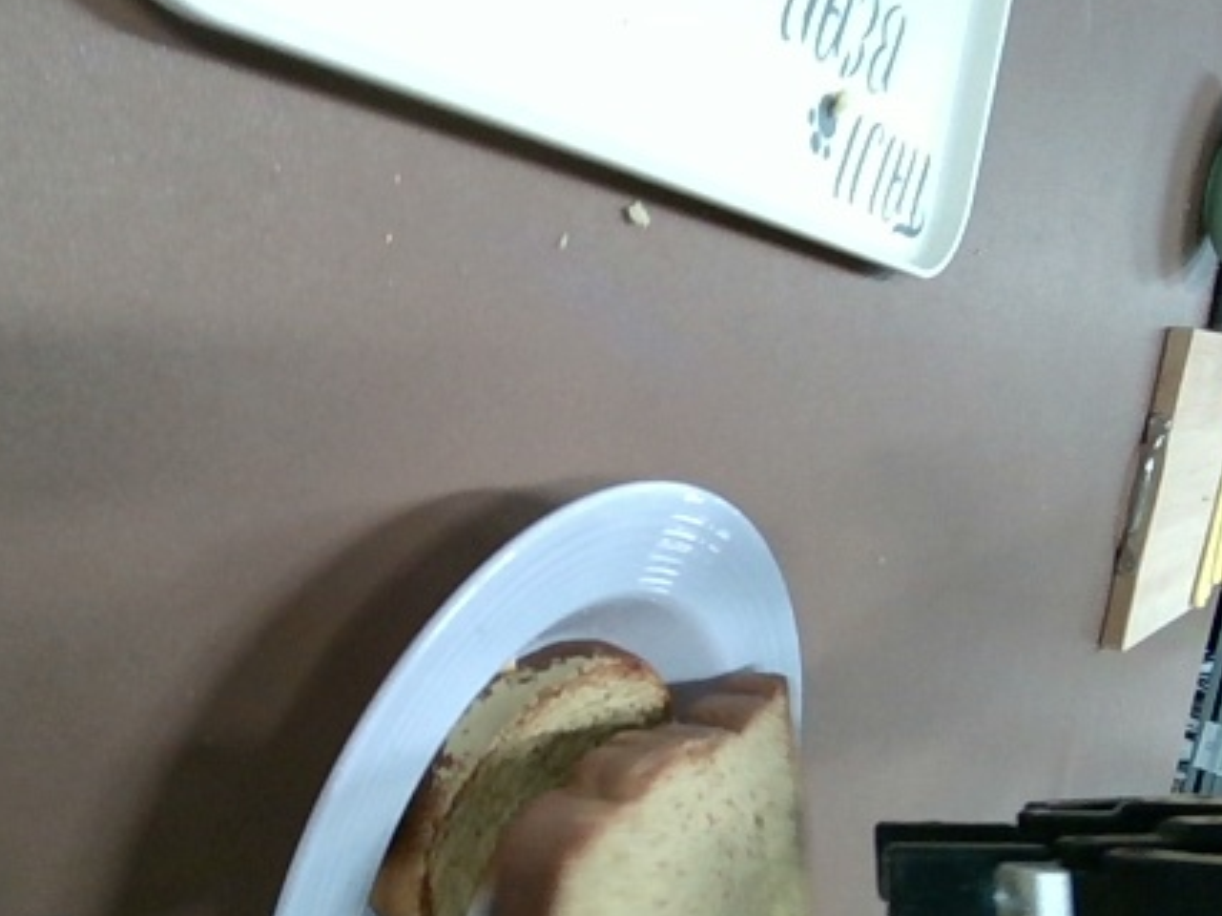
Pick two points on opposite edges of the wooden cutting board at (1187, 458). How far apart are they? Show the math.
True size: about 23.5 cm
Endpoints: (1146, 638), (1217, 334)
Apparent size = sqrt((1217 - 1146)^2 + (638 - 334)^2) = 312 px
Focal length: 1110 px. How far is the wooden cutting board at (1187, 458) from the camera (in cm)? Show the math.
Depth = focal length * true size / apparent size = 1110 * 23.5 / 312 = 83.6 cm
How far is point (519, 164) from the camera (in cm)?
25.9
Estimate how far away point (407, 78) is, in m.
0.219
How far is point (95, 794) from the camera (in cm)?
20.9
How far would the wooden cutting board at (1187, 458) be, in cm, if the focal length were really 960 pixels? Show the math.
Depth = focal length * true size / apparent size = 960 * 23.5 / 312 = 72.3 cm
